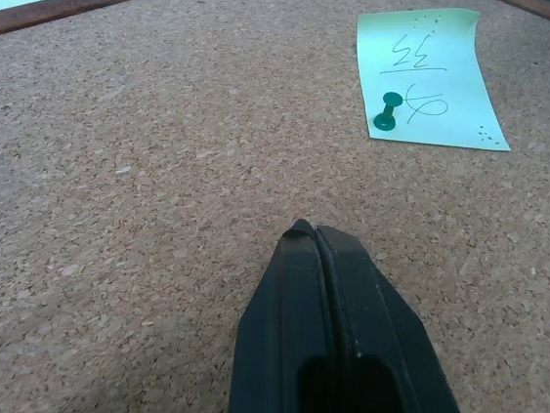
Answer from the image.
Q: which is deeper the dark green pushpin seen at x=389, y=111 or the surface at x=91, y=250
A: dark green pushpin seen at x=389, y=111
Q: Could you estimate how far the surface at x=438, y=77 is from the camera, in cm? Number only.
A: 16.4
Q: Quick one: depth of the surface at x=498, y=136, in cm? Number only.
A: 14.1
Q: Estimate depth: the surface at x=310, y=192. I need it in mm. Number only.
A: 120
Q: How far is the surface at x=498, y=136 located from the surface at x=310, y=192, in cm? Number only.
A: 7.9
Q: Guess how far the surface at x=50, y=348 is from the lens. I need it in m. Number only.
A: 0.087
